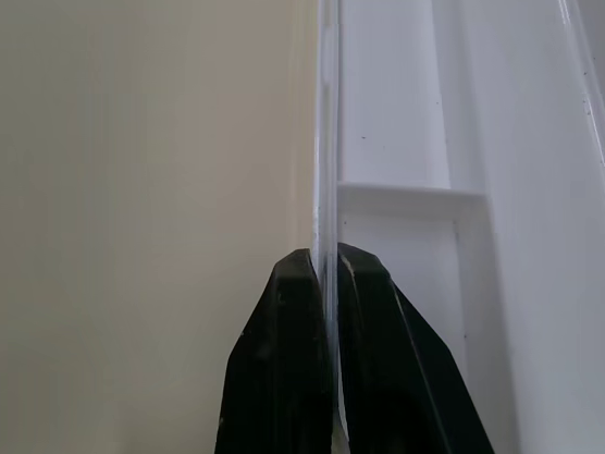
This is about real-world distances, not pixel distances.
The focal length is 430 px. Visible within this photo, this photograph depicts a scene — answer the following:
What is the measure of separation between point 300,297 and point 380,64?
8.4 cm

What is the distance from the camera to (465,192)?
0.382 ft

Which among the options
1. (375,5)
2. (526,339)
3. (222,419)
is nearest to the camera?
(222,419)

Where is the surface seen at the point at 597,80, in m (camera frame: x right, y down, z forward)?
(0.088, -0.044, 0.129)

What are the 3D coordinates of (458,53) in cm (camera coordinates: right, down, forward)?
(4.8, -5.3, 13.0)

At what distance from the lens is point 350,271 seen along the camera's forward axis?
7.7 cm

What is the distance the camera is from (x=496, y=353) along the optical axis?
10.2 centimetres

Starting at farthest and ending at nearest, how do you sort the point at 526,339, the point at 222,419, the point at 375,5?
the point at 375,5
the point at 526,339
the point at 222,419

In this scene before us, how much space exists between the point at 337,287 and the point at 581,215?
0.08m

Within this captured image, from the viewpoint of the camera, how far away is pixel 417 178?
0.382 feet

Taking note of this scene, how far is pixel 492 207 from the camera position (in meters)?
0.12

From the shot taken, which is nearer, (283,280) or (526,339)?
(283,280)

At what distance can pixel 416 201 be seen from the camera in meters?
0.11

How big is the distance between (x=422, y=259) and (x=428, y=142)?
3.4cm

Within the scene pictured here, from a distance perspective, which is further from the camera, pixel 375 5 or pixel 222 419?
pixel 375 5

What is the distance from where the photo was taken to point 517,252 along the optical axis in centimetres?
11.2

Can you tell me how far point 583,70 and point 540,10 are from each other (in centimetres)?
2.4

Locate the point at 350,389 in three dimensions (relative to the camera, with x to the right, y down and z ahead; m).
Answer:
(0.008, 0.026, 0.069)

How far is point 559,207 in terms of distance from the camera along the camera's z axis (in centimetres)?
11.6

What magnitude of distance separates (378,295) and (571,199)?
0.08 metres

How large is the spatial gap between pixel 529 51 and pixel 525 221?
56 millimetres

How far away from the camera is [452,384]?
6.3 centimetres

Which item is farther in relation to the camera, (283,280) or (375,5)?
(375,5)
